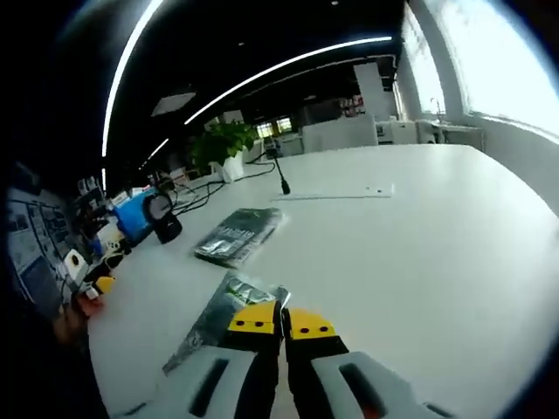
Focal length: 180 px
**Question:** Out of point (297, 319) and point (160, 113), which one is the farther away?
**Answer:** Point (160, 113)

**Question:** Out of point (306, 231) and point (238, 296), which one is the farther away?
**Answer:** Point (306, 231)

**Question:** Out of point (162, 206) and point (175, 269), which one is the farther away?
**Answer:** Point (162, 206)

